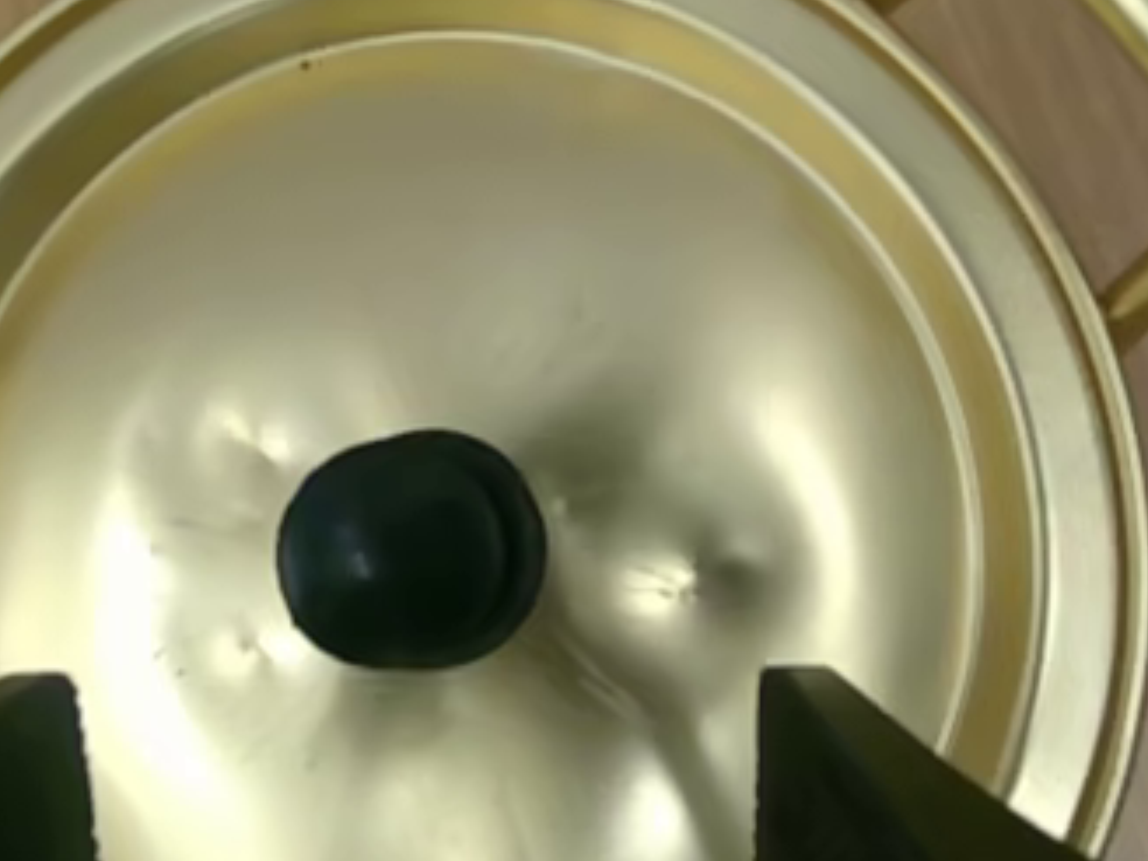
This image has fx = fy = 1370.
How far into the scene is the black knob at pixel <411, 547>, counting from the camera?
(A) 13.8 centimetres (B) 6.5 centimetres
(A)
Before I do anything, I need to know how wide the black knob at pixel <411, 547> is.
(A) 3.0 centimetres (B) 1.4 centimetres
(A)
